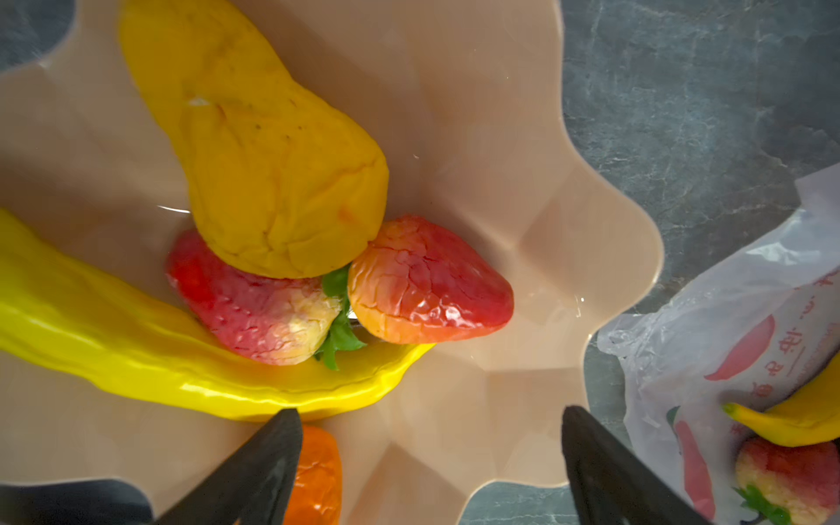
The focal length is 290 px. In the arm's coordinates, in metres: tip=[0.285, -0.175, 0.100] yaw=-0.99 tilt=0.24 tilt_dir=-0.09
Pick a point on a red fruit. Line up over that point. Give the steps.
Red fruit: at (427, 292)
Where the gripper would land: (399, 305)
Error right in the image ~ 0.006 m
Error up in the image ~ 0.032 m
Image right, in the arm's axes = (cos(yaw), sin(yaw)) = (cos(-0.99), sin(-0.99)) = (0.549, -0.836)
Image up, in the arm's axes = (-sin(yaw), cos(yaw)) = (0.836, 0.549)
Move = error right * image right + error up * image up = 0.006 * (0.549, -0.836) + 0.032 * (0.836, 0.549) = (0.030, 0.013) m
Goal = tip + move = (0.285, -0.175) + (0.030, 0.013) = (0.315, -0.162) m
Distance to move = sqrt(0.030**2 + 0.013**2) = 0.033 m
Lined up to begin with (within 0.02 m)? 0.033 >= 0.02, so no
